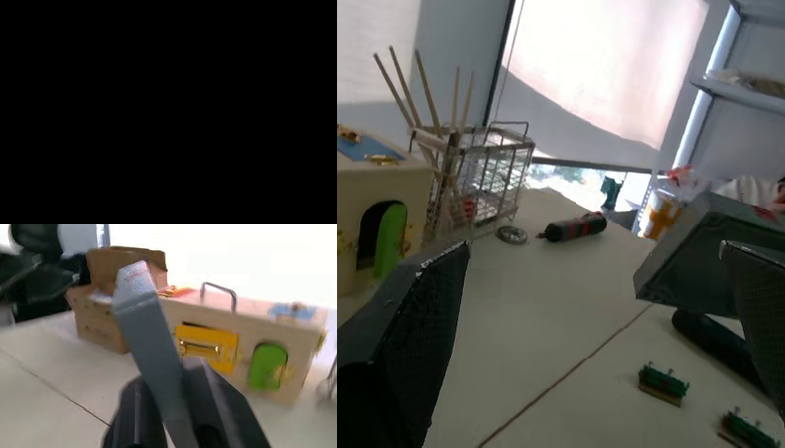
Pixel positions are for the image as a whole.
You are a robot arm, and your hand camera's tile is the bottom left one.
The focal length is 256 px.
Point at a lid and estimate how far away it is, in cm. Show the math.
Pixel: (146, 339)
Endpoints: (137, 365), (177, 352)
Span in pixels = √((177 - 137)² + (365 - 352)²) = 42 px
True span ≈ 1.4 cm
Depth = focal length · true span / span in pixels = 256 · 1.4 / 42 = 8.5 cm
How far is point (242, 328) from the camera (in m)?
0.410
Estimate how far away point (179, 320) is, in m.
0.470
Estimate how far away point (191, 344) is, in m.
0.469
